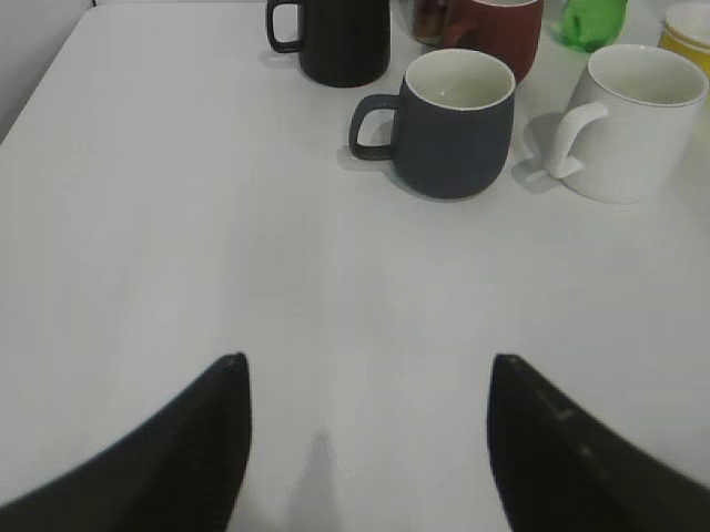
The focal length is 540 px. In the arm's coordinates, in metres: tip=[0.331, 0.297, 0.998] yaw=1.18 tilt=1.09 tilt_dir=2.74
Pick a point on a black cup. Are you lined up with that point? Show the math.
Black cup: pixel (341, 47)
Going straight down, the gripper lands: below the image
Gap right in the image ≈ -0.014 m
Gap up in the image ≈ 0.405 m
Image right, in the arm's axes = (cos(yaw), sin(yaw)) = (cos(1.18), sin(1.18)) = (0.381, 0.925)
Image up, in the arm's axes = (-sin(yaw), cos(yaw)) = (-0.925, 0.381)
Move = gap right × image right + gap up × image up = -0.014 × (0.381, 0.925) + 0.405 × (-0.925, 0.381) = (-0.380, 0.141) m
Target = tip + move = (0.331, 0.297) + (-0.380, 0.141) = (-0.049, 0.438) m
Distance to move = √((-0.380)² + 0.141²) = 0.405 m
Lined up (within 0.02 m)? 0.405 ≥ 0.02, so no
